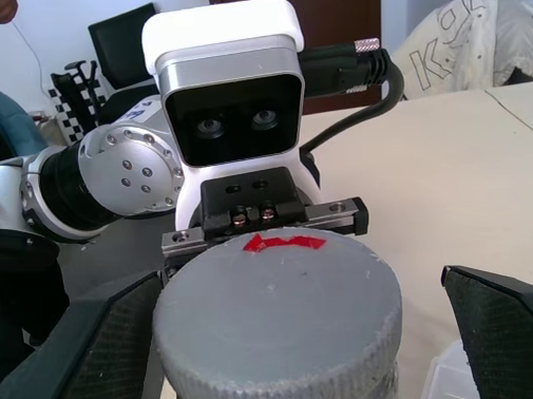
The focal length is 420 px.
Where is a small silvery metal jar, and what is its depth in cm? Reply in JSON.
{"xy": [277, 325], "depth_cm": 7.6}
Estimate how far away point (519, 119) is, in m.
0.533
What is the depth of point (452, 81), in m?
1.249
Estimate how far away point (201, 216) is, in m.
0.167
